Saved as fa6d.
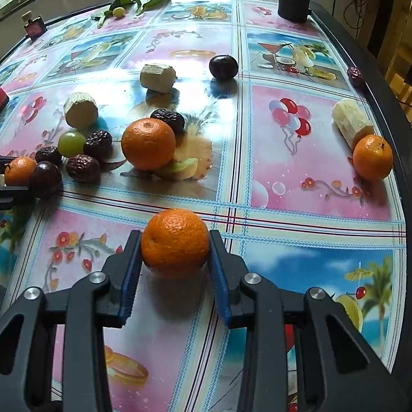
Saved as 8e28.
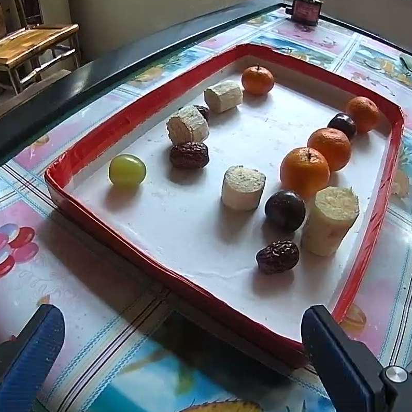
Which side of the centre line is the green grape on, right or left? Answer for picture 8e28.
Left.
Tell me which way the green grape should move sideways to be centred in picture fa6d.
Right.
